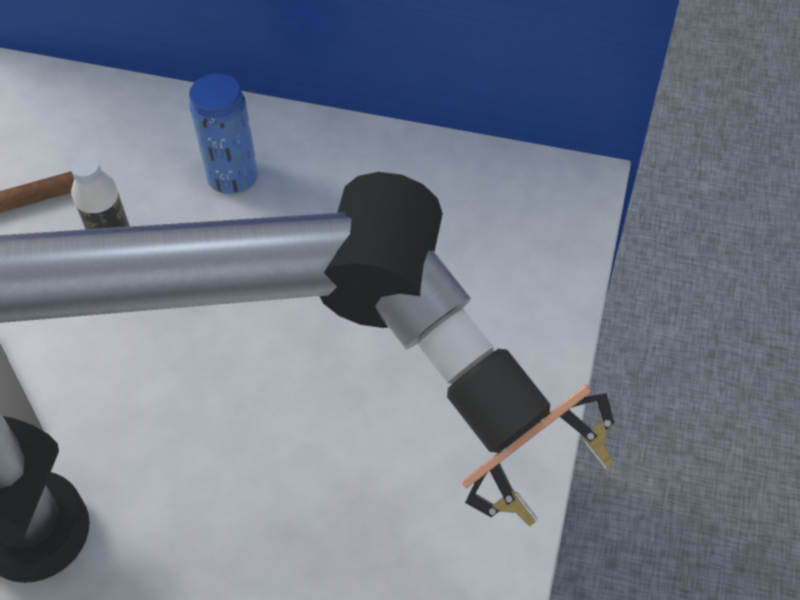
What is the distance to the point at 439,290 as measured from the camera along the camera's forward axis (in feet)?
2.550

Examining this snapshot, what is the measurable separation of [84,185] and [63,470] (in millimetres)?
306

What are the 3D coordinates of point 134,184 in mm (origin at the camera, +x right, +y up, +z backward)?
(-323, 140, -1322)

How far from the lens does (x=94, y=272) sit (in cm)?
73.3

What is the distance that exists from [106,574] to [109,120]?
0.607 metres

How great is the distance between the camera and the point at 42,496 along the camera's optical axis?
993mm

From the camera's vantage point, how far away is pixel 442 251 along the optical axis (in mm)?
1257

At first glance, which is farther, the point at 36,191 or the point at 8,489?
the point at 36,191

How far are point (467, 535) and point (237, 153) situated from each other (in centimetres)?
51.0

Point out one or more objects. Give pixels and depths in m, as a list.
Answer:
- bottle (96,195): 1.186 m

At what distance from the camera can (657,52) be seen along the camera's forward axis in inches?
46.82

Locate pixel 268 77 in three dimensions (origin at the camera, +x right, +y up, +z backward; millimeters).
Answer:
(-167, 282, -1378)

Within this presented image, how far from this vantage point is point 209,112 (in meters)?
1.195

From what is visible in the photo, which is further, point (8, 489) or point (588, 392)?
point (8, 489)

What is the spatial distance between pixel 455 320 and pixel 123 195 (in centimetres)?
66.4

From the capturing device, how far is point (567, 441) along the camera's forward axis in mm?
1114

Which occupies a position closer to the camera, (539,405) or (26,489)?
(539,405)

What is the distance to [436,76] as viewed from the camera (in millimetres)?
1302
